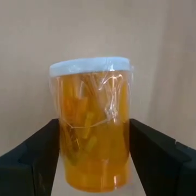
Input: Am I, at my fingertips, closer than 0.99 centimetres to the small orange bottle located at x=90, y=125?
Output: no
